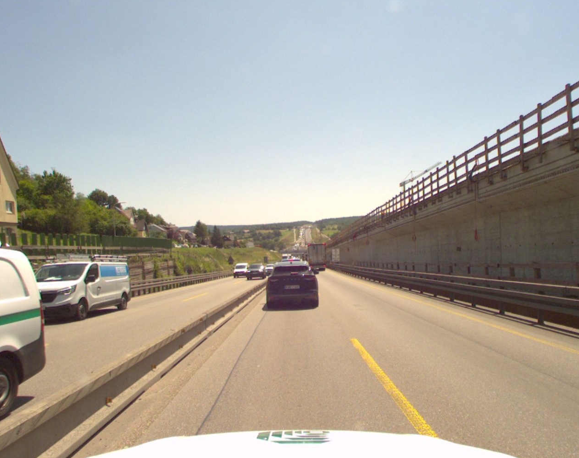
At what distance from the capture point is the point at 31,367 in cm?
507

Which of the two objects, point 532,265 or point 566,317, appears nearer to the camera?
point 566,317

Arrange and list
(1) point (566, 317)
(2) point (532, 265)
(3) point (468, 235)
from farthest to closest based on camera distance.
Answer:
(3) point (468, 235) > (2) point (532, 265) > (1) point (566, 317)

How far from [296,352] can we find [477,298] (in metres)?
8.62

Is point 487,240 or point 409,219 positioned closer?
point 487,240

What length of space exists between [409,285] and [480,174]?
249 inches

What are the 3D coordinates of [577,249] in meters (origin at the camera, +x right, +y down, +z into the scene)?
(9.23, 0.68, 14.34)

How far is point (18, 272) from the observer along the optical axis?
512 cm

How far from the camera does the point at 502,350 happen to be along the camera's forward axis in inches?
289

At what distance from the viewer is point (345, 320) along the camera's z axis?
11316 mm

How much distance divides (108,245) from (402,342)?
2316 centimetres

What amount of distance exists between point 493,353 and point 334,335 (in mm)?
3150

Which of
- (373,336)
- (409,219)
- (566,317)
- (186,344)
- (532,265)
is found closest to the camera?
(186,344)

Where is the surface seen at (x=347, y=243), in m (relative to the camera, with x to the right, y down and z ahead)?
(9.21, 2.31, 70.61)

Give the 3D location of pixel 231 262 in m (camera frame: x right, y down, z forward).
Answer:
(-9.43, 5.51, 72.16)

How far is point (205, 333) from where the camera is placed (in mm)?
9273

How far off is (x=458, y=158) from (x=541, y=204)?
5.57 meters

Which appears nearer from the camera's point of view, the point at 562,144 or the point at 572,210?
the point at 562,144

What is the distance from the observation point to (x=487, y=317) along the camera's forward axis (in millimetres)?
11484

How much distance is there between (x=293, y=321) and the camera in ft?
38.0

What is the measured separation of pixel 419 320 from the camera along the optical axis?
438 inches

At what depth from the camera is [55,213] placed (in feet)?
238

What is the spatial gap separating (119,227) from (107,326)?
6636 cm
